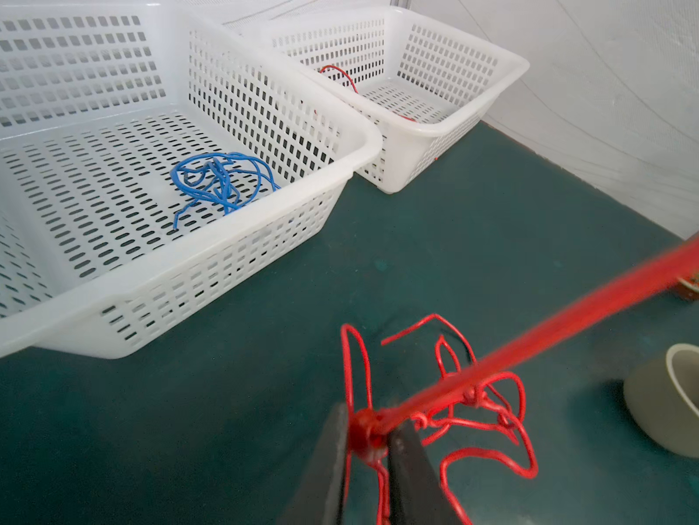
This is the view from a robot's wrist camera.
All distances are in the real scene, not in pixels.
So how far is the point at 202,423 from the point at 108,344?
roughly 70 millimeters
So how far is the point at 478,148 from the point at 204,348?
roughly 448 millimeters
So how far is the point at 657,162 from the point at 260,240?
roughly 580 millimeters
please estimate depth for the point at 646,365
roughly 218 millimeters
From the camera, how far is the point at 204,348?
roughly 221 millimeters
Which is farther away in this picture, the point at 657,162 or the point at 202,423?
the point at 657,162
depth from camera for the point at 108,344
roughly 174 millimeters
